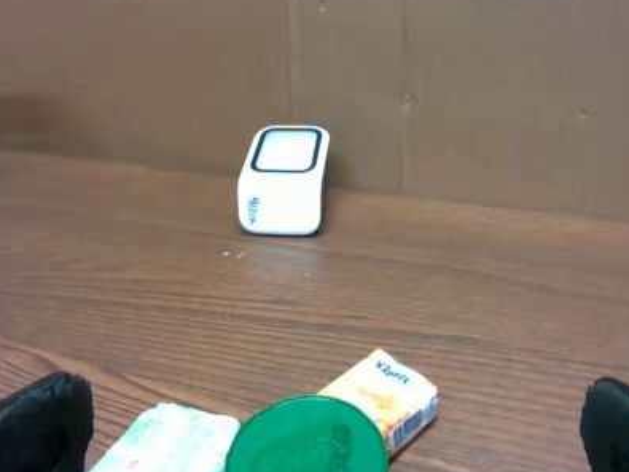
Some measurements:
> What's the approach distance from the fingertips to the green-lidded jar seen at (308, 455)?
7.5 cm.
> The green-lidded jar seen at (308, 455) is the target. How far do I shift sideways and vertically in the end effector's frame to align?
Left 1.2 cm, then down 10.3 cm.
